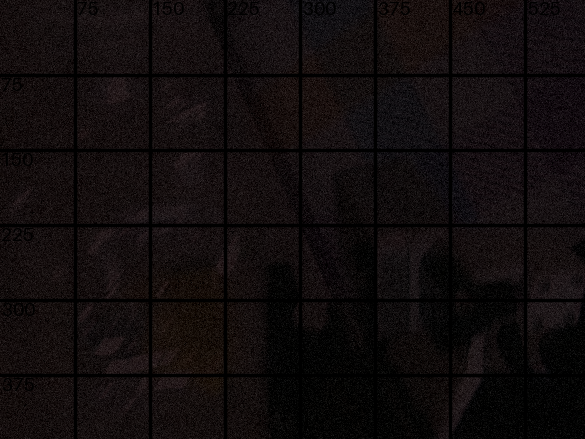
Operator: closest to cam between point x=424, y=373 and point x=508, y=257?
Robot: point x=508, y=257
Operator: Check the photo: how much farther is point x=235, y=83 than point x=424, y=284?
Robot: 632 millimeters
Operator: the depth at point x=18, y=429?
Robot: 378 millimeters
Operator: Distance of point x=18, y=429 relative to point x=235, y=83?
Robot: 534 millimeters
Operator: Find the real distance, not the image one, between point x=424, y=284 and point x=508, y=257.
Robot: 23 millimeters
